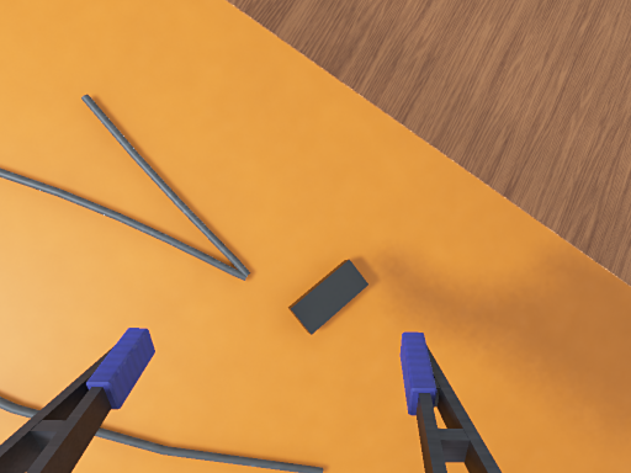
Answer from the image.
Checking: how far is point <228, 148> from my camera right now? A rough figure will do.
~0.22 metres.
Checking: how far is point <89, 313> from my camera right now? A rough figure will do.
~0.20 metres.
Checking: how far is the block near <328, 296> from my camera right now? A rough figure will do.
~0.22 metres.
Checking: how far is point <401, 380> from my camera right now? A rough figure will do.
~0.23 metres.
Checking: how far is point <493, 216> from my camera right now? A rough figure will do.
~0.26 metres.
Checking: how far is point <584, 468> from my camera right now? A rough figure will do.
~0.25 metres.
